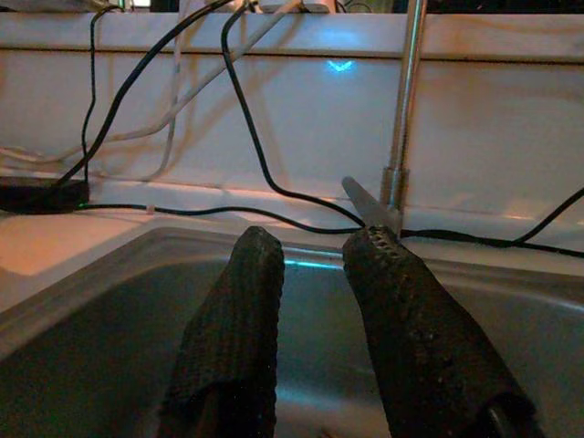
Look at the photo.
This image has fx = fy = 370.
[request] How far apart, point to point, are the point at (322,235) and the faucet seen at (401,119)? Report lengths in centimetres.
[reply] They're about 15.3 cm apart.
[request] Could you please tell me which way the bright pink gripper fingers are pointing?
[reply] The gripper fingers are actually black rather than bright pink, and they point forward, away from the camera.
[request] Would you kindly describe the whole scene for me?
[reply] Two dark, textured gripper fingers reach out over a metal basin that looks like a sink. Behind it is a pale wall with several black and light-coloured cables running across it, along with an upright metal pipe. The lighting is dim, with a few bluish reflections.
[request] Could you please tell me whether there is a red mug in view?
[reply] No, there isn't.
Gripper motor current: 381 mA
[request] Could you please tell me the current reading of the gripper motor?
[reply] The gripper motor current is 381 mA.
